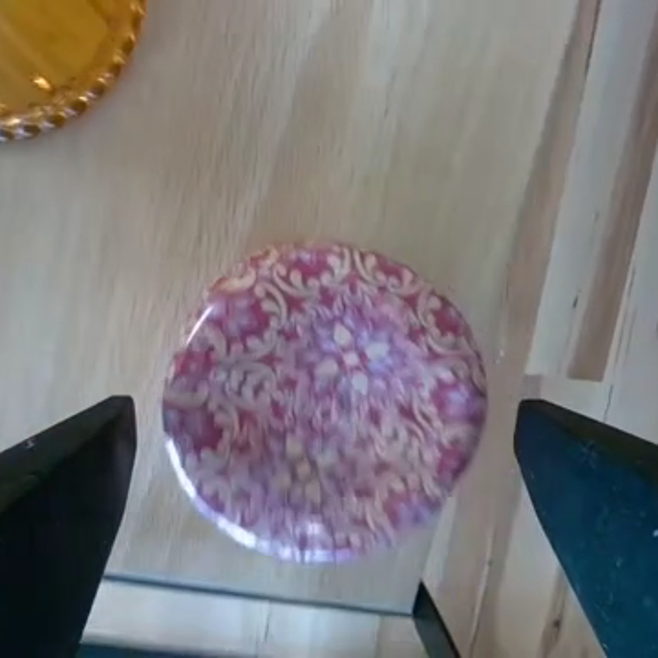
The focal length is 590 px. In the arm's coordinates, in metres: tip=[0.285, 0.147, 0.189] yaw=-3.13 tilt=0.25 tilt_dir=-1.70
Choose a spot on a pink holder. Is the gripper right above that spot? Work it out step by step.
Pink holder: pixel (326, 397)
Going straight down, the gripper lands at: (331, 436)
Offset right in the image ≈ -0.002 m
Offset up in the image ≈ 0.009 m
Image right, in the arm's axes = (cos(yaw), sin(yaw)) = (cos(-3.13), sin(-3.13)) = (-1.000, -0.012)
Image up, in the arm's axes = (-sin(yaw), cos(yaw)) = (0.012, -1.000)
Move = offset right · image right + offset up · image up = -0.002 · (-1.000, -0.012) + 0.009 · (0.012, -1.000) = (0.002, -0.009) m
Goal = tip + move = (0.285, 0.147) + (0.002, -0.009) = (0.287, 0.138) m
Length of the move = √(0.002² + (-0.009)²) = 0.009 m
Lined up (within 0.02 m)? 0.009 < 0.02, so yes
